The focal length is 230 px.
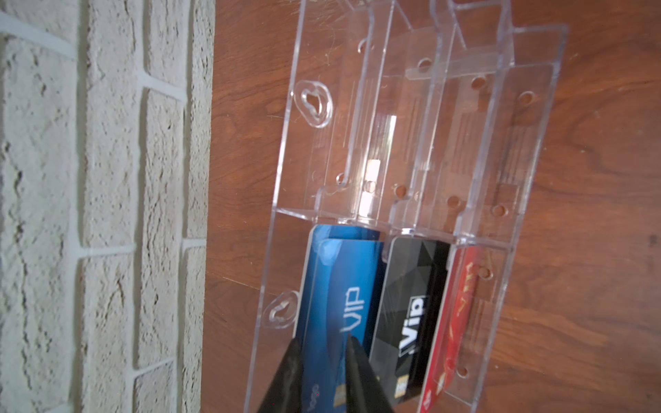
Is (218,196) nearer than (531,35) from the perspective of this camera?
No

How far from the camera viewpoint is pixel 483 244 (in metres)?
0.148

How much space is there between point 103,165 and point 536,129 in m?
0.355

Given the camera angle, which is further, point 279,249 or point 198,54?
point 198,54

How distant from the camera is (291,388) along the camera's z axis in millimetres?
70

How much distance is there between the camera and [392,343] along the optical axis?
10.7 cm

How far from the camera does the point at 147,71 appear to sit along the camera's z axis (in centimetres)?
25.5

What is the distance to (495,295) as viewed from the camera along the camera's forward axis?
0.145 m

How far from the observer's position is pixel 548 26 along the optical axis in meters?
0.132

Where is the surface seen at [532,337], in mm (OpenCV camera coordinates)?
(123, 69, 136)

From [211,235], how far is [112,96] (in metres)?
0.171

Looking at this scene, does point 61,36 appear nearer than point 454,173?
No

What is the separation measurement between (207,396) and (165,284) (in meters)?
0.171

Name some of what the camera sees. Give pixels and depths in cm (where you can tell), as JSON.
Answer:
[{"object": "black VIP card", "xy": [415, 304], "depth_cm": 11.2}, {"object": "brick back wall", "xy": [107, 179], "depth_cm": 23.3}, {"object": "clear acrylic rack", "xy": [411, 125]}, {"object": "red VIP card", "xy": [461, 304], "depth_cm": 14.5}]

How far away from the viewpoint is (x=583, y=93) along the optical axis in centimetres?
12.5

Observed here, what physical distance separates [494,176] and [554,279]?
63mm

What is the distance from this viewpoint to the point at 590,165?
0.406 ft

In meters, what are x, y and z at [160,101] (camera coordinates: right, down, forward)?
(-0.190, -0.120, 0.267)
